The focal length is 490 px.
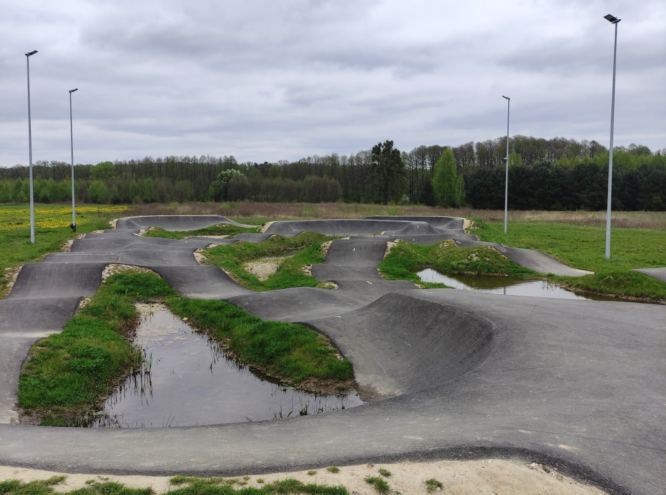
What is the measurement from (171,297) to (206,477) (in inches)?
510

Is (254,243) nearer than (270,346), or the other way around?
(270,346)

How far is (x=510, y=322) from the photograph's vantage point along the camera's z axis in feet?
34.1

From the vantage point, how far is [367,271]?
22422 millimetres

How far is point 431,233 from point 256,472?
3078 cm

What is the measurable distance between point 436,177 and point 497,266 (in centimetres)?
5820

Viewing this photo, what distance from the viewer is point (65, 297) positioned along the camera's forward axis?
590 inches

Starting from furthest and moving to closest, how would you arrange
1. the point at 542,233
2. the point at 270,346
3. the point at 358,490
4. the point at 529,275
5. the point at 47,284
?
the point at 542,233 → the point at 529,275 → the point at 47,284 → the point at 270,346 → the point at 358,490

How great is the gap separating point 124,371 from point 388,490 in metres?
8.06

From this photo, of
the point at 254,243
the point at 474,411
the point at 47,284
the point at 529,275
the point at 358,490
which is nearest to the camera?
the point at 358,490

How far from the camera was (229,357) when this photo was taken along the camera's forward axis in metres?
11.9

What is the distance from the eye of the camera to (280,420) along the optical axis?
23.4 feet

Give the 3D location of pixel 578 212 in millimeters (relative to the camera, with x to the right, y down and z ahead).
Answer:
(27884, -3935, 56281)

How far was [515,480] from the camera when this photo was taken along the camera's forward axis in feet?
16.0

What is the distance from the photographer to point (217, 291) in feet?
59.4

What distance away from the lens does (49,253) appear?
2300 centimetres

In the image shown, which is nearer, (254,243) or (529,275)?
(529,275)

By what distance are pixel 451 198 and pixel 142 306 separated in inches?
2695

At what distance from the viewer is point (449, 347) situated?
10.2 m

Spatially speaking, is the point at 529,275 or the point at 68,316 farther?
the point at 529,275

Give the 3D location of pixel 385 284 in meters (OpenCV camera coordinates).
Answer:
(2.00, 1.42, 18.80)

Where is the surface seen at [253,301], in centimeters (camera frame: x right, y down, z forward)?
(-240, 165, 1500)

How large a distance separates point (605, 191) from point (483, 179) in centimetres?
1734
